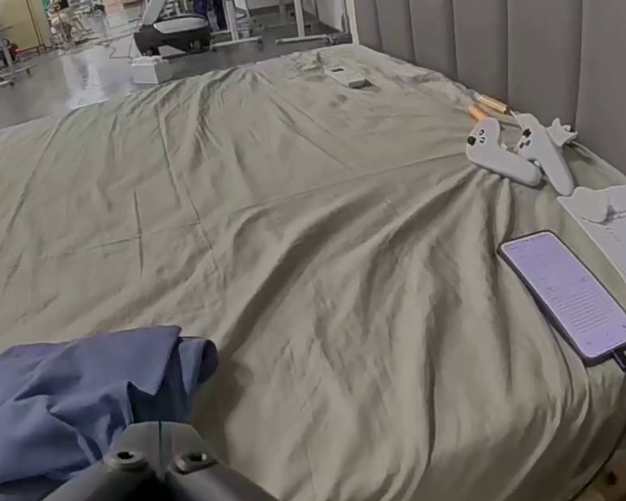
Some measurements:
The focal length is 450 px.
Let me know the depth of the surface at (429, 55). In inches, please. 37.1 in
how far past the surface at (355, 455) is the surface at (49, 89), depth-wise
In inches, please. 136.9 in
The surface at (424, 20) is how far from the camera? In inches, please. 35.7 in
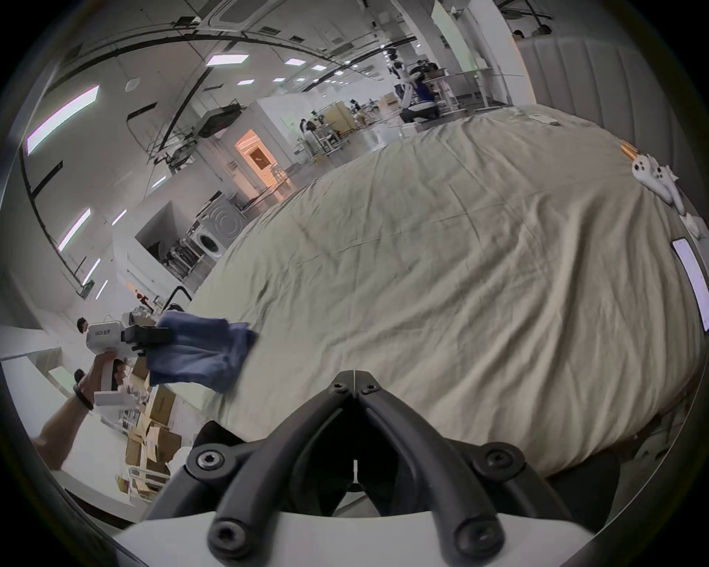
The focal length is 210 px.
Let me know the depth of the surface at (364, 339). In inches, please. 10.4 in
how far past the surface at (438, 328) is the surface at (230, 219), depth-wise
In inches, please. 89.7 in
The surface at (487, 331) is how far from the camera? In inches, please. 7.4 in
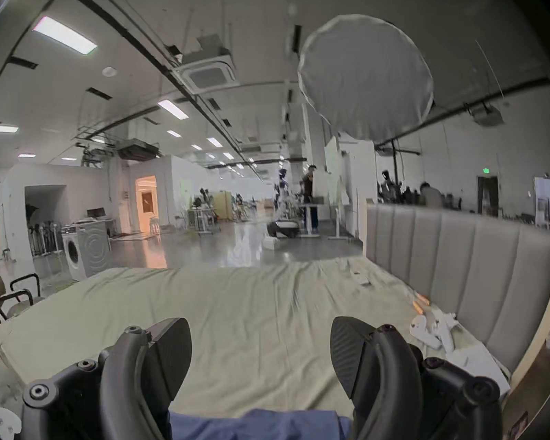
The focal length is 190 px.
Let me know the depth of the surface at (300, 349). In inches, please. 18.2 in
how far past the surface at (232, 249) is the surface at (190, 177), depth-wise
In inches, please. 148.5 in
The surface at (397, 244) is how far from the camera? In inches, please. 32.8 in
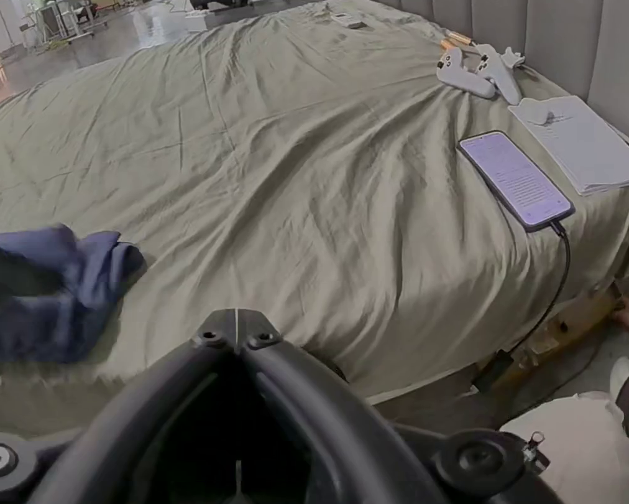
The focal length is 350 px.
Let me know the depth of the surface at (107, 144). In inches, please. 20.7 in
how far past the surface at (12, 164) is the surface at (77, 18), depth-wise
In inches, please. 134.9 in
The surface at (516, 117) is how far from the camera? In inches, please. 18.3 in
